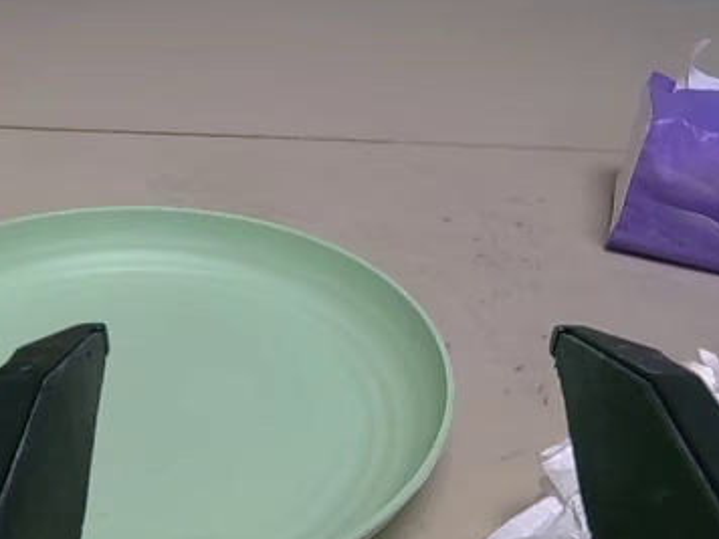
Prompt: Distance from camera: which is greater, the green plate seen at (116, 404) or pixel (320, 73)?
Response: pixel (320, 73)

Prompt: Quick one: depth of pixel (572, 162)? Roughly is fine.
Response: 485 millimetres

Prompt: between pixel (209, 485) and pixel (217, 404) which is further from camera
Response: pixel (217, 404)

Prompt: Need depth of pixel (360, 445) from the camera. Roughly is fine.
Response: 221 millimetres

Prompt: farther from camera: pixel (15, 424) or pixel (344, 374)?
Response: pixel (344, 374)

